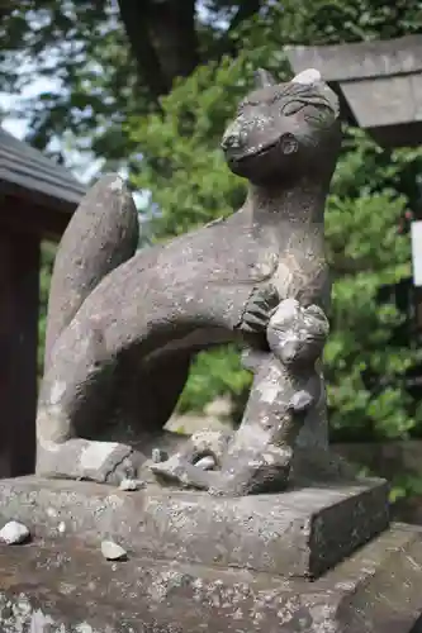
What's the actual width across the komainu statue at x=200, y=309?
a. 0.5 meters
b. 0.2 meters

a

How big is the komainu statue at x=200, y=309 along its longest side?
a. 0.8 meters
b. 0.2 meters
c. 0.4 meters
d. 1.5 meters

a

